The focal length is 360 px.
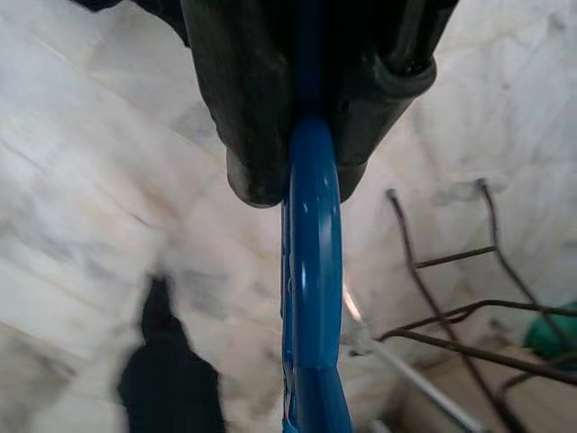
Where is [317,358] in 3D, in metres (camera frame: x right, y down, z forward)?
(0.006, 0.027, 0.068)

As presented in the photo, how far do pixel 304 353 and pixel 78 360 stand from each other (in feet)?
3.307

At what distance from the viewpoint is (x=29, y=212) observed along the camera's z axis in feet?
2.289

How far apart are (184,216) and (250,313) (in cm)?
36.4

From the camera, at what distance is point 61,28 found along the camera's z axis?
61.0 centimetres

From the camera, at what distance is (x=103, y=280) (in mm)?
813

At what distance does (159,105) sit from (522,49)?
3.575 ft

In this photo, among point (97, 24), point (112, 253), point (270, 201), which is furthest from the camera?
point (112, 253)

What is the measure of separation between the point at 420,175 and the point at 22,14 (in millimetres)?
1008

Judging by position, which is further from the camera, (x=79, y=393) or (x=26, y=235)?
(x=79, y=393)

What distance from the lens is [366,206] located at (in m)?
1.056

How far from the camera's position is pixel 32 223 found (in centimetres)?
70.8

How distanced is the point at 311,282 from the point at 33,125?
770 millimetres

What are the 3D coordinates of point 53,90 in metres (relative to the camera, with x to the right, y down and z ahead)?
(-0.422, -0.231, 0.641)

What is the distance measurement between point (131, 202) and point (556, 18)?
1.355 metres

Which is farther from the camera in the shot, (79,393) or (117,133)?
(79,393)

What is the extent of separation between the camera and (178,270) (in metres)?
0.883

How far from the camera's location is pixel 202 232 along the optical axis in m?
0.872

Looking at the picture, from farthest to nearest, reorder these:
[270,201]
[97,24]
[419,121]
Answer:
1. [419,121]
2. [97,24]
3. [270,201]

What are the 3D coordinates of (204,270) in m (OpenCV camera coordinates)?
(-0.213, 0.129, 0.912)

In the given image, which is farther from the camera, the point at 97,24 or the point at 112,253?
the point at 112,253

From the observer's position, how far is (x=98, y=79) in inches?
26.01

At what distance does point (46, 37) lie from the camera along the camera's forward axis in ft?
1.993
